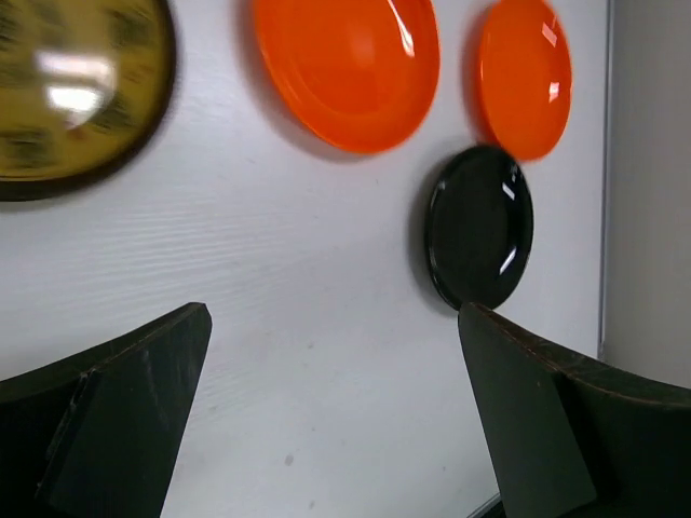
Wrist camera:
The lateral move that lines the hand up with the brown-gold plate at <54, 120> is 5.0 inches to the left.
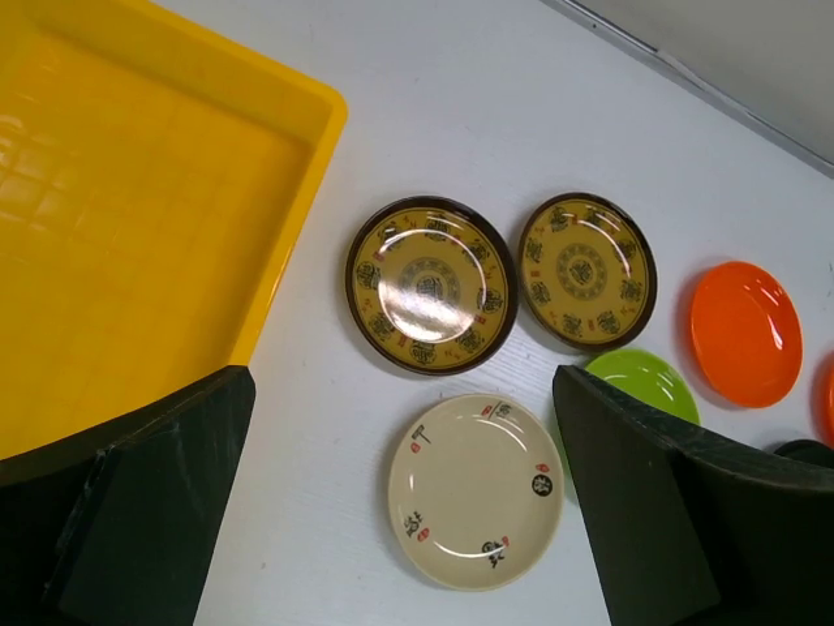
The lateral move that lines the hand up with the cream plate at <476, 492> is 2.0 inches to the right.
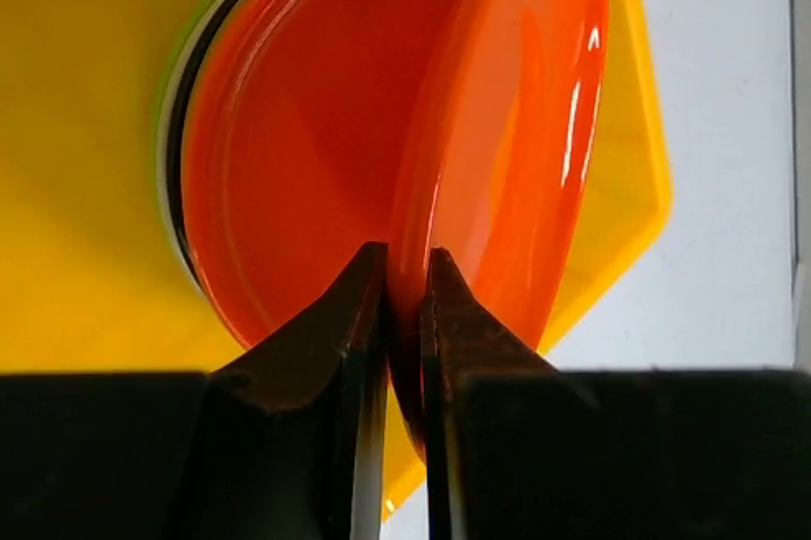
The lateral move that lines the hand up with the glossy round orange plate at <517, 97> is 1.3 inches to the right.
